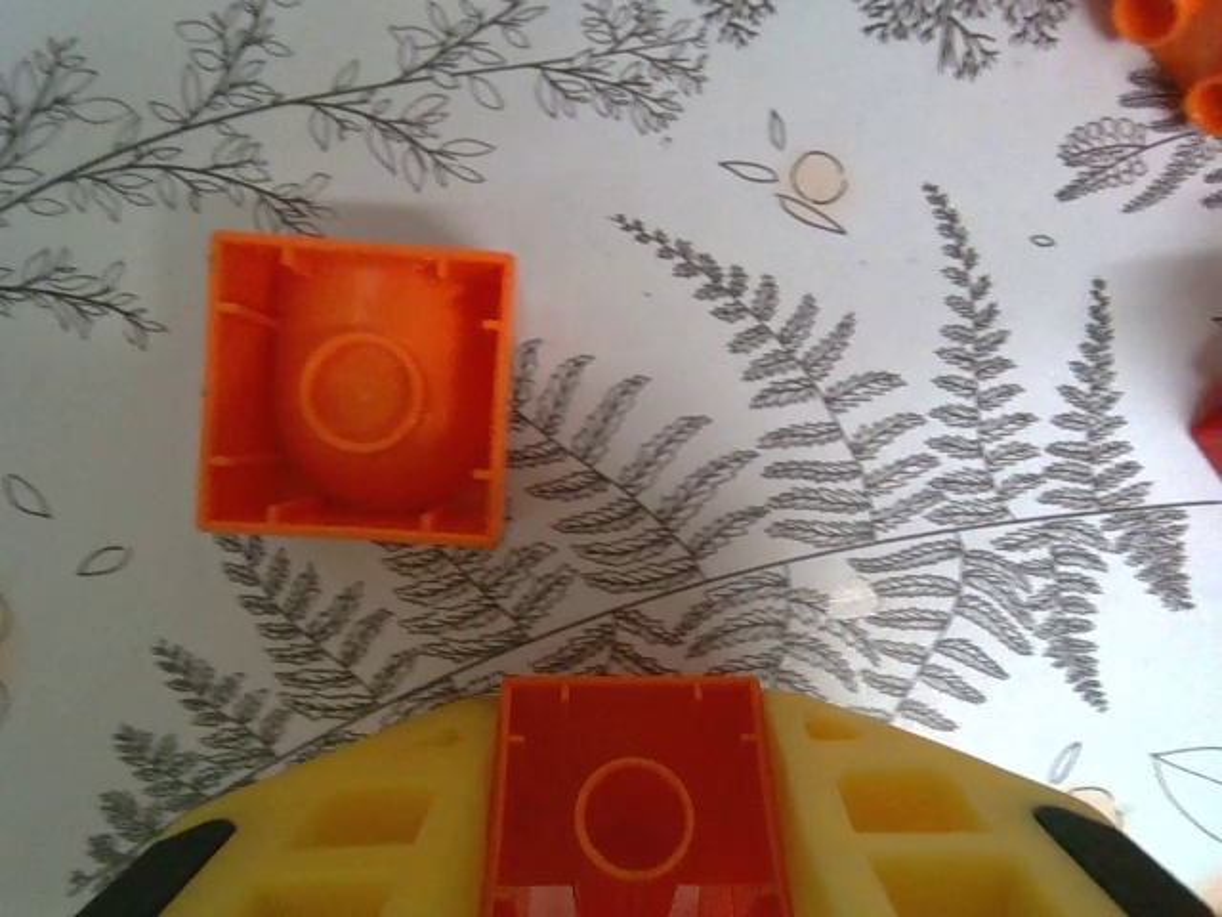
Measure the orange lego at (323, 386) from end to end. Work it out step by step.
Real size ≈ 3.1 cm
Endpoints: (207, 380), (509, 398)
Size in the image = √((509 − 207)² + (398 − 380)²) = 303 px
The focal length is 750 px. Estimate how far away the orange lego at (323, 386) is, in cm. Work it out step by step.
Distance from the camera = focal length × real size ÷ size in the image = 750 × 3.1 ÷ 303 = 7.7 cm
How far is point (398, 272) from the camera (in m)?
0.082
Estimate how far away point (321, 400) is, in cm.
8.1
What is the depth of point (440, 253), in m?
0.078
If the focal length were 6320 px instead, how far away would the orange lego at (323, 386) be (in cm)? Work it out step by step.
Distance from the camera = focal length × real size ÷ size in the image = 6320 × 3.1 ÷ 303 = 64.7 cm
